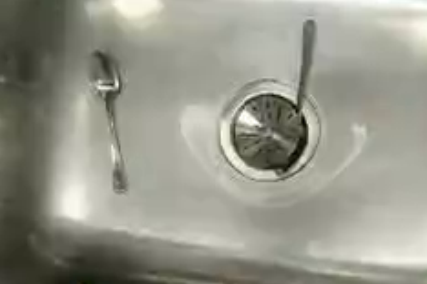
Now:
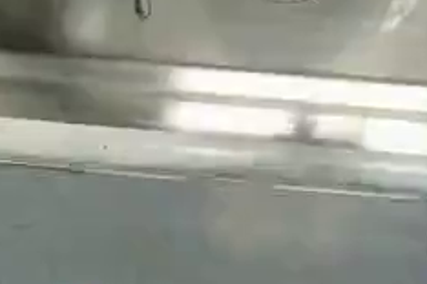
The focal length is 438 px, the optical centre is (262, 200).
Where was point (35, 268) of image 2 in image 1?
out of view
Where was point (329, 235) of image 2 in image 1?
out of view
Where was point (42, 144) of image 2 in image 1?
out of view
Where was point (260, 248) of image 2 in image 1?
out of view
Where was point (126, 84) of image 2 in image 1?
out of view
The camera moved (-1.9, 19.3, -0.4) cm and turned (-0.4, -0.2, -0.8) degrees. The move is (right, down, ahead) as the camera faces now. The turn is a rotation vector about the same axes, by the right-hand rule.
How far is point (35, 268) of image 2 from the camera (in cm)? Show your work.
Same point in image 1: out of view, so can't triangulate
Estimated depth ≈ 113.4 cm
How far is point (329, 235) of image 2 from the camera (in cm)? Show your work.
Same point in image 1: out of view, so can't triangulate
Estimated depth ≈ 110.6 cm
